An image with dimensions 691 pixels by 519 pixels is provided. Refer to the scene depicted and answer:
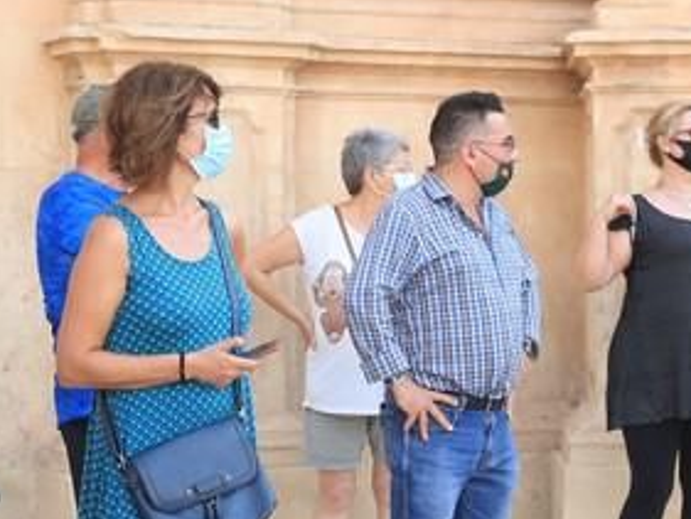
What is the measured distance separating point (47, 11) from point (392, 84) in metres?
1.50

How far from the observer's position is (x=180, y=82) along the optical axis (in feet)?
16.3

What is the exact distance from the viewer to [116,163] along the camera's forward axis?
5.01m

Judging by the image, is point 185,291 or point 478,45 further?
point 478,45

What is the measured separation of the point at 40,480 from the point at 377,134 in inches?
71.3

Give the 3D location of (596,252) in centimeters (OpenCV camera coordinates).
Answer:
(92, -3, 802)

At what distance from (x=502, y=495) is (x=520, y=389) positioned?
2472 millimetres

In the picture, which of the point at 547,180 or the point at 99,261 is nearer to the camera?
the point at 99,261

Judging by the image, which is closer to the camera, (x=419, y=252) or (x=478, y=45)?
(x=419, y=252)

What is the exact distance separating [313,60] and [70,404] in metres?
2.92

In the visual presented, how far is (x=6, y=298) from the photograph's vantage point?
8.22m

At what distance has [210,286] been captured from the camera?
16.4 feet

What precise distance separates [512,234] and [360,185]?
1.44 meters

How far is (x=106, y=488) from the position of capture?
16.1 ft

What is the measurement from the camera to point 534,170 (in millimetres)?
9248

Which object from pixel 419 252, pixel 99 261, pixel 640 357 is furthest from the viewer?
pixel 640 357

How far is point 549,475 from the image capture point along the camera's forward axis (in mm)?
9074

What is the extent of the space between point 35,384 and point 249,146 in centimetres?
123

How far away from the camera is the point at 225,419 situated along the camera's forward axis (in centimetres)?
502

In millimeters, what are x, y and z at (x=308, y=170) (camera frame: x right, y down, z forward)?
(-149, -357, 8891)

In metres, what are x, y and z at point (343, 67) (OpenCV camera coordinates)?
(-0.01, -0.78, 8.93)

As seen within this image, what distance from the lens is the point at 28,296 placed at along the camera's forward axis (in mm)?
8258

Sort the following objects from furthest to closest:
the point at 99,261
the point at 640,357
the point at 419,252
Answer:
the point at 640,357 > the point at 419,252 > the point at 99,261
